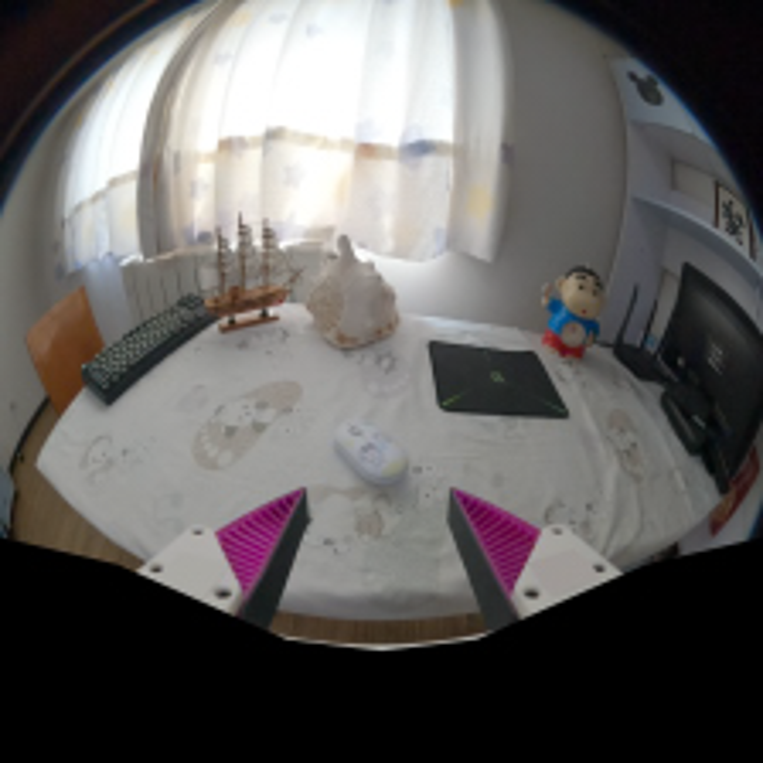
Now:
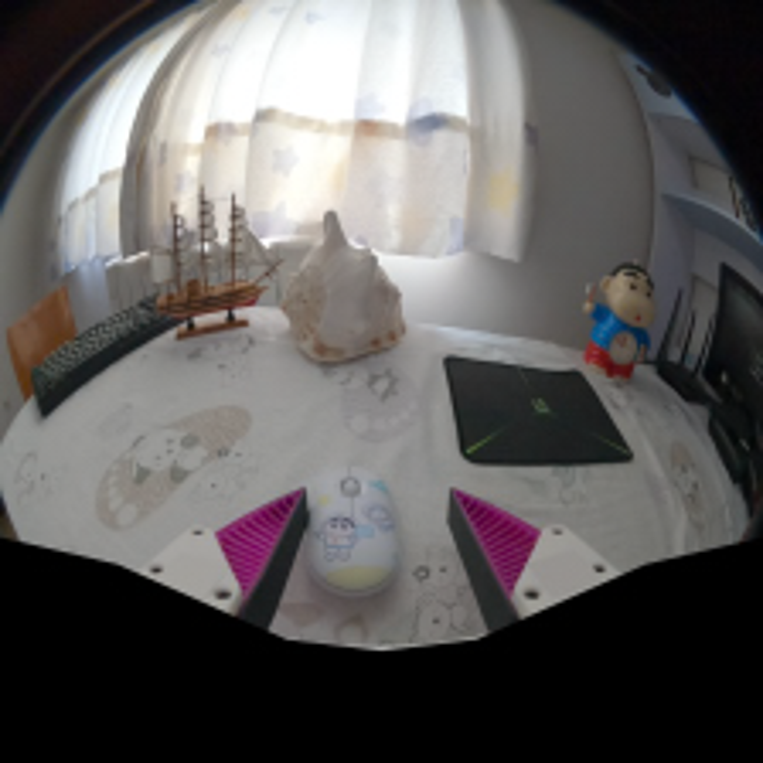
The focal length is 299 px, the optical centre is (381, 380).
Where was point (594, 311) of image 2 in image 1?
[549, 305]
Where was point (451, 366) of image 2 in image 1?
[433, 348]
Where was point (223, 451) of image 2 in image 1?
[287, 409]
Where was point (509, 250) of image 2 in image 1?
[483, 252]
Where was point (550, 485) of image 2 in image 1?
[497, 427]
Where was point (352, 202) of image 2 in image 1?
[354, 214]
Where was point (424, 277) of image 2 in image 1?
[412, 273]
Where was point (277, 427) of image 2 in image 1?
[321, 392]
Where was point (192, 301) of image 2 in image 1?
[236, 303]
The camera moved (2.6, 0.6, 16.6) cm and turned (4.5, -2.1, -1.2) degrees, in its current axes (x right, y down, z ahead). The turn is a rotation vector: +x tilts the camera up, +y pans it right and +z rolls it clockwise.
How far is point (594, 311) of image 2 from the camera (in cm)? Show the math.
Match in image 1: (549, 305)
Lens distortion: too large to triangulate
Depth by eye ≈ 44.2 cm
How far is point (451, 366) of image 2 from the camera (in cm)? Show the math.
Match in image 1: (433, 348)
Lens distortion: small
Without the rotation = (433, 348) rotated by (-4.5, 2.1, 1.2) degrees = (444, 373)
Parallax in x = 444 − 451 = -7 px, too small to triangulate
Depth by eye ≈ 40.6 cm
